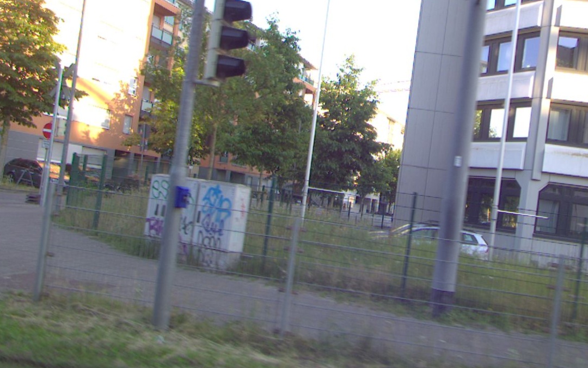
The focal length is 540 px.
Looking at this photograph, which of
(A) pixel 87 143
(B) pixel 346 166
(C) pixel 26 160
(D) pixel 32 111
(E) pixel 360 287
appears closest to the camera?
(E) pixel 360 287

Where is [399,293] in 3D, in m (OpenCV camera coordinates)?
(1.65, 1.64, 8.24)

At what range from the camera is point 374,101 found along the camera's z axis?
2689cm

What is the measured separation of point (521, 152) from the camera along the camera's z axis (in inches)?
909

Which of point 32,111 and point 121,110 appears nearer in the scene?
point 32,111

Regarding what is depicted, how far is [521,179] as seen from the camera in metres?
23.2

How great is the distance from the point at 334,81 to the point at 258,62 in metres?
14.6

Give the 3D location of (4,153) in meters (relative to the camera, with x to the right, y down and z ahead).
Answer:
(-14.00, -1.42, 28.60)

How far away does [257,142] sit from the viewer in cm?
1945

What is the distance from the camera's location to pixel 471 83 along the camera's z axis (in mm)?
7392

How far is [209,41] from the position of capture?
526 cm

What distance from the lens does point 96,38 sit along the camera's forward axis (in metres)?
39.2

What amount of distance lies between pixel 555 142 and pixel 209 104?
1699 centimetres

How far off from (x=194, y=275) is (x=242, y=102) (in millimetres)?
5004

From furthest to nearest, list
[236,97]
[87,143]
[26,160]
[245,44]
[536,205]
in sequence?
1. [87,143]
2. [26,160]
3. [536,205]
4. [236,97]
5. [245,44]

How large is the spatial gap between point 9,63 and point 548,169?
25782 millimetres

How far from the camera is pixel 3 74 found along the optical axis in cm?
2733

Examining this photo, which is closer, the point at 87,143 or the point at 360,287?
the point at 360,287

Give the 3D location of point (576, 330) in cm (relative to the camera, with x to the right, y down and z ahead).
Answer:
(402, 200, 715)

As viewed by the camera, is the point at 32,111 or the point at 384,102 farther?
the point at 32,111

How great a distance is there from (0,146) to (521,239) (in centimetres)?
2974

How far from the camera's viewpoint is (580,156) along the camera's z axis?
22.2 meters

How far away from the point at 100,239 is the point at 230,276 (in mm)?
3945
